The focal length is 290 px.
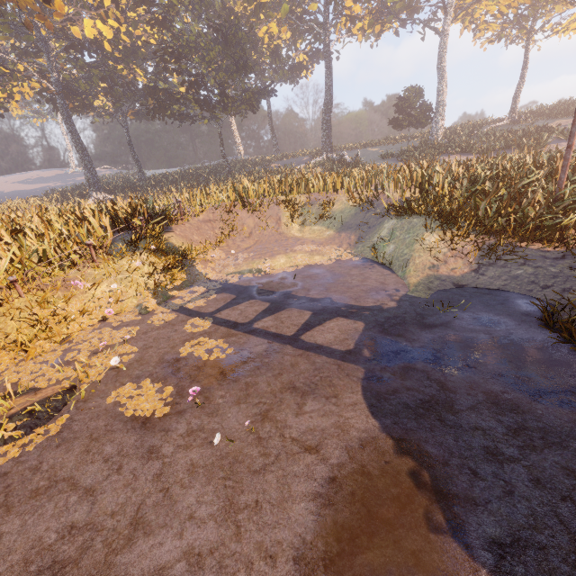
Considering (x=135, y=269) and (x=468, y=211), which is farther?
(x=468, y=211)

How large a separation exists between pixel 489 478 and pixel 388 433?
3.37ft

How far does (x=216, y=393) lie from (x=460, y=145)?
31.5 meters

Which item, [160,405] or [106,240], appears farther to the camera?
[106,240]

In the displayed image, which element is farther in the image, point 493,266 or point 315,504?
point 493,266

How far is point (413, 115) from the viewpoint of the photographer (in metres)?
32.0

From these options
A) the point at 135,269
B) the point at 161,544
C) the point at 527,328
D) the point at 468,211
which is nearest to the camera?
the point at 161,544

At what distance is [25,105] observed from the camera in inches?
2486

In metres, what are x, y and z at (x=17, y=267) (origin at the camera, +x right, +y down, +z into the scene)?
(-7.96, -0.60, 8.48)

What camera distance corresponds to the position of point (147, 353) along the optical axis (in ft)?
19.0

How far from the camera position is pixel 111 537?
2787 millimetres

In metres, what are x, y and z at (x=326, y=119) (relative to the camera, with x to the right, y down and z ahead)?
(4.93, -21.73, 37.09)

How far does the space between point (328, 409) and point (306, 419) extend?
36 cm

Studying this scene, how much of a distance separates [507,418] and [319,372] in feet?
8.14

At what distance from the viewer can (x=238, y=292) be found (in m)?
8.25

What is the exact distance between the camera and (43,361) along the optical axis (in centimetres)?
591

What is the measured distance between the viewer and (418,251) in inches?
323

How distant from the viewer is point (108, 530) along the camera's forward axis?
2.85 meters

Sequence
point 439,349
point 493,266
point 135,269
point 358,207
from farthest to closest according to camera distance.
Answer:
point 358,207
point 135,269
point 493,266
point 439,349

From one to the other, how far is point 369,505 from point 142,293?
749 cm

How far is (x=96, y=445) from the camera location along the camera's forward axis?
382 cm

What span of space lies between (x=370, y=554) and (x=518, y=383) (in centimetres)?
314

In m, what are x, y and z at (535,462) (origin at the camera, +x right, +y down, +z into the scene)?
(2.60, 1.84, 3.04)
